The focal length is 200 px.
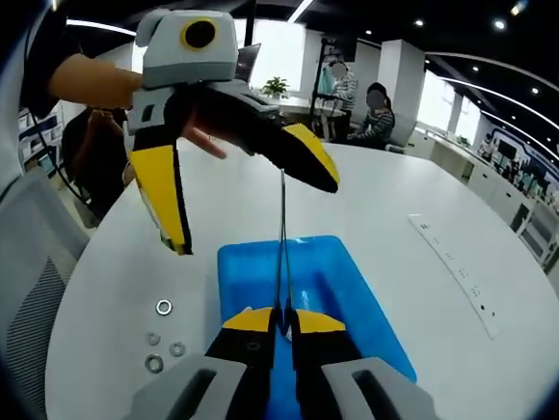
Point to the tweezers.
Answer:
[282, 235]

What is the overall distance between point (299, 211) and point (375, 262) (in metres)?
0.14

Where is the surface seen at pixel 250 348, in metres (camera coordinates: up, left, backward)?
(-0.054, 0.012, -0.066)

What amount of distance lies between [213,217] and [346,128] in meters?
2.37

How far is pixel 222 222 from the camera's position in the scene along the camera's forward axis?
0.949 feet

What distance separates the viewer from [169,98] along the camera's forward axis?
0.11 meters

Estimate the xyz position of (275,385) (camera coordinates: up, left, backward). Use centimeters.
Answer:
(-14.2, 0.5, -11.9)

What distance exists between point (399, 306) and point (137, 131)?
0.29 meters

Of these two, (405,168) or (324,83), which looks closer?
(405,168)

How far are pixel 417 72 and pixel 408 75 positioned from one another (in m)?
0.32

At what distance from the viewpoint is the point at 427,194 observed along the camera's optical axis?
456mm

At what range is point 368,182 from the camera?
46.1 cm

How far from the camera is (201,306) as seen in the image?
177 mm

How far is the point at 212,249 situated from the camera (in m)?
0.24

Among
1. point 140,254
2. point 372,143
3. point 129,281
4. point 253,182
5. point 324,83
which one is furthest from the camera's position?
point 372,143

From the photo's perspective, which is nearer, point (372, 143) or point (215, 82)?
point (215, 82)

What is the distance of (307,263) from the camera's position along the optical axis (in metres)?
0.21

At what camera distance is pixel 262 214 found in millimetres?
313
